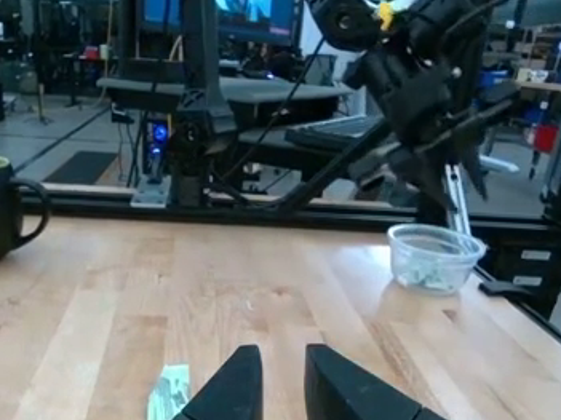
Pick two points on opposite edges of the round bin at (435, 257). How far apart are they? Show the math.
Actual size ≈ 9.1 cm
Edge pixels: (390, 251), (473, 265)
Size in pixels = √((473 − 390)² + (265 − 251)²) = 84 px
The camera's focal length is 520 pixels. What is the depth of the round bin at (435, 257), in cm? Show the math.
Depth = focal length × actual size ÷ size in pixels = 520 × 9.1 ÷ 84 = 56.3 cm
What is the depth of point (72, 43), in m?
4.58
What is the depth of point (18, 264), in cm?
56.7
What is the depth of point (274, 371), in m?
0.41
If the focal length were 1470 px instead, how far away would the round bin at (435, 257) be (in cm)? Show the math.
Depth = focal length × actual size ÷ size in pixels = 1470 × 9.1 ÷ 84 = 159.2 cm
